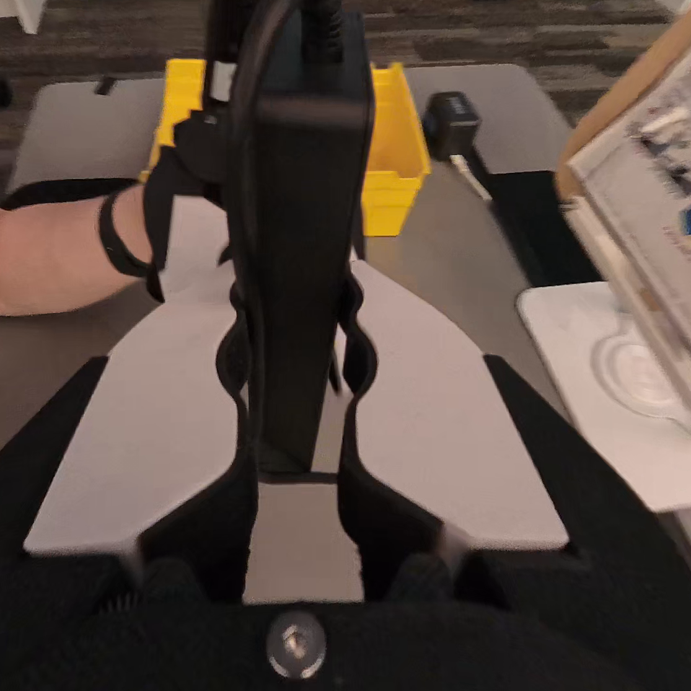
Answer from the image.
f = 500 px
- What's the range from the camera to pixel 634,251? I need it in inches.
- 14.9 inches.
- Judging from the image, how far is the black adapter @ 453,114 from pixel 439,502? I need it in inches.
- 25.0 inches.
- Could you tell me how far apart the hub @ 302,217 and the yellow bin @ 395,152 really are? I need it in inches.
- 20.7 inches.
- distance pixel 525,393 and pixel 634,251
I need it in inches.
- 13.6 inches.
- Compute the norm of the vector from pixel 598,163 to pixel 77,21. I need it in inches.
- 106.5 inches.
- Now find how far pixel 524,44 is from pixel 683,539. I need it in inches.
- 103.5 inches.
